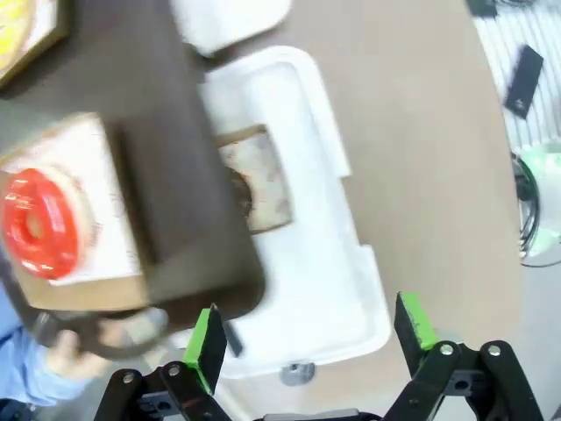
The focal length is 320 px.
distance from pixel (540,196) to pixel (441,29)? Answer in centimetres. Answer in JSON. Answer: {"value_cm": 38.7}
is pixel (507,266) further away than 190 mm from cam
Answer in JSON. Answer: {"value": true}
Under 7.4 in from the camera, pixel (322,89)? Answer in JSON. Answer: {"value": false}
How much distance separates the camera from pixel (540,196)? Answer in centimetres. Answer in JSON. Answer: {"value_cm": 46.9}
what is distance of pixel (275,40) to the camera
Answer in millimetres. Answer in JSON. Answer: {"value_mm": 365}
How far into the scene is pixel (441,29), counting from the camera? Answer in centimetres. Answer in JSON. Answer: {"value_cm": 33.4}
